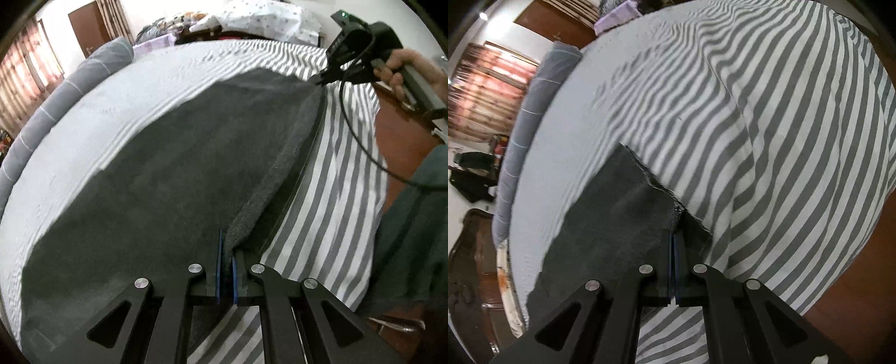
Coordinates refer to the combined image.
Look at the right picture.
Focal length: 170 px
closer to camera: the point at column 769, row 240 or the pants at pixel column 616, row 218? point at column 769, row 240
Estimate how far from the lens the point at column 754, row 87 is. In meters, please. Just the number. 0.115
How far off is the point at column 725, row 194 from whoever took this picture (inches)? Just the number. 4.6
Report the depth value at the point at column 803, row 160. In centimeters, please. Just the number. 9.2
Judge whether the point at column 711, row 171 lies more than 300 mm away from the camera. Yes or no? No
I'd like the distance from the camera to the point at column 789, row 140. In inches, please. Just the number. 3.9
